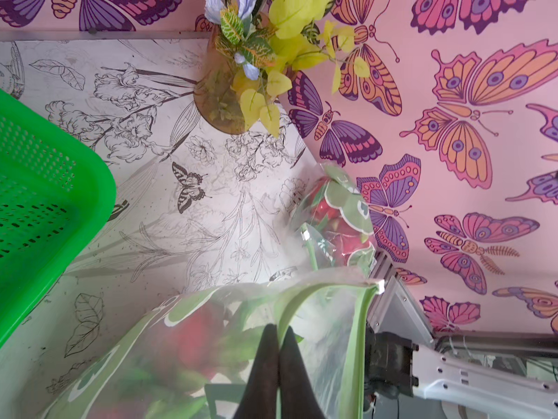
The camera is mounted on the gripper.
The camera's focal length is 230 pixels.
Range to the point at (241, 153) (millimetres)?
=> Looking through the camera, the point at (241, 153) is about 521 mm away.
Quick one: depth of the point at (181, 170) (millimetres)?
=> The z-distance from the camera to the point at (181, 170) is 432 mm.
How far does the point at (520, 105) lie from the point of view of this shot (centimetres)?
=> The distance from the camera to the point at (520, 105) is 39.7 cm.
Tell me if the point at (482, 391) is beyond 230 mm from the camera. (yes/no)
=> yes
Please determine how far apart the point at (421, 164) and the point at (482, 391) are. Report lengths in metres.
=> distance from the point at (421, 164) to the point at (482, 391) is roughly 0.392 m
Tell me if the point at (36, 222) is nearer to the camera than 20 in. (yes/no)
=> yes
